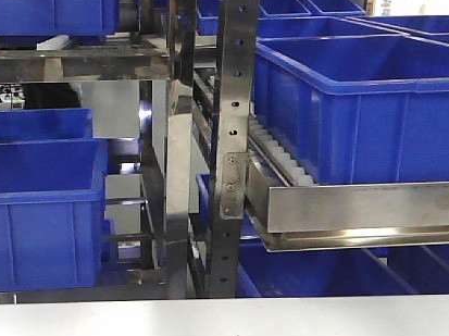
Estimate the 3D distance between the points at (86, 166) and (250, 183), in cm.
42.8
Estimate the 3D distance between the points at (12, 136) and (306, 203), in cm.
105.0
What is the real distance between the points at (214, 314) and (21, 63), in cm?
45.2
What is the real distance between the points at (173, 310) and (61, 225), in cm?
22.5
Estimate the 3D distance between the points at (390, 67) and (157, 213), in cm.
62.2
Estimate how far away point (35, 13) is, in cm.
112.2
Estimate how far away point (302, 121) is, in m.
0.860
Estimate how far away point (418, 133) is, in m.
0.762
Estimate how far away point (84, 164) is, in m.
1.170
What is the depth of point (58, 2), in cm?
112.8
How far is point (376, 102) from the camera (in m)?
0.744
